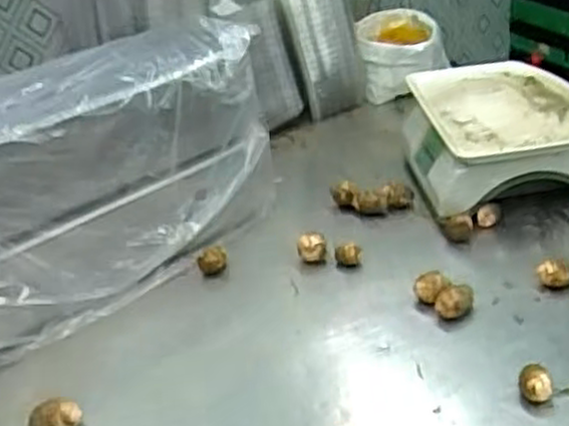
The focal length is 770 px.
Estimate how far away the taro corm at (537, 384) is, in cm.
79.4
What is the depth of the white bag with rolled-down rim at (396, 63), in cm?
152.2
